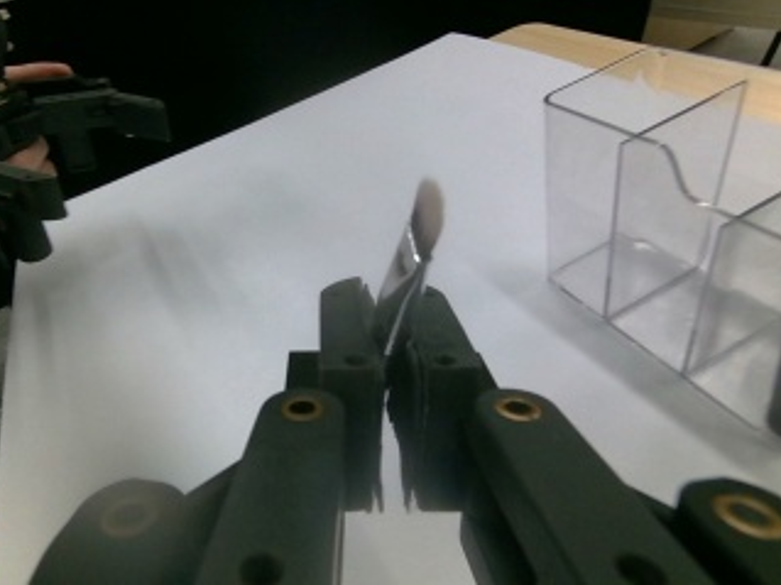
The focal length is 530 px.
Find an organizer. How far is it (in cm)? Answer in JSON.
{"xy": [681, 255], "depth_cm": 18.8}
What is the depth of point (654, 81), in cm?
22.9
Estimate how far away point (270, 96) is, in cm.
85.1
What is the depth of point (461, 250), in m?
0.316
